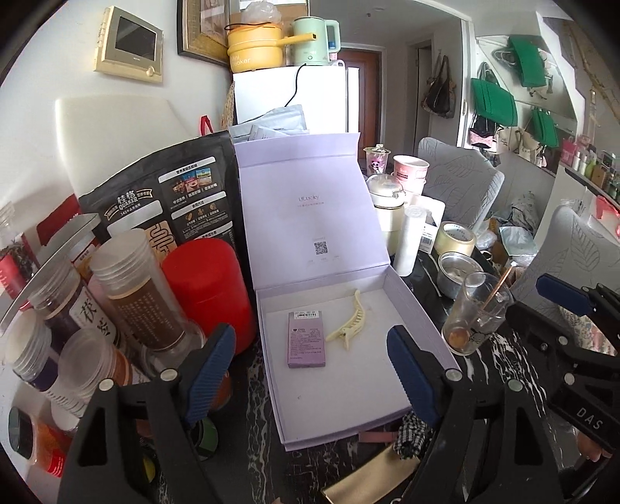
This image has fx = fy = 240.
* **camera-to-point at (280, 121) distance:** 485 mm
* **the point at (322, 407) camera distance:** 255 mm
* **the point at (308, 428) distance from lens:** 235 mm
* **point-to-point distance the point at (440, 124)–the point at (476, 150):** 1572 mm
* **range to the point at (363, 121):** 3223 mm
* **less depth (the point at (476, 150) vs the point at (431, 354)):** the point at (431, 354)
